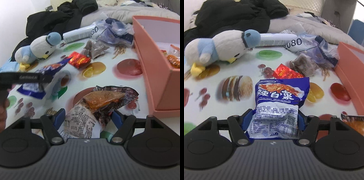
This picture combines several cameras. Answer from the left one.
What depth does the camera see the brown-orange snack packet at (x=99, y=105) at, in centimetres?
13
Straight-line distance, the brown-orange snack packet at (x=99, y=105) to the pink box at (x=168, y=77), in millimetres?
92
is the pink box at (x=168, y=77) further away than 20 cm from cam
no
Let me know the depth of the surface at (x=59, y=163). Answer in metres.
0.04
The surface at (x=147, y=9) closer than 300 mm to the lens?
no
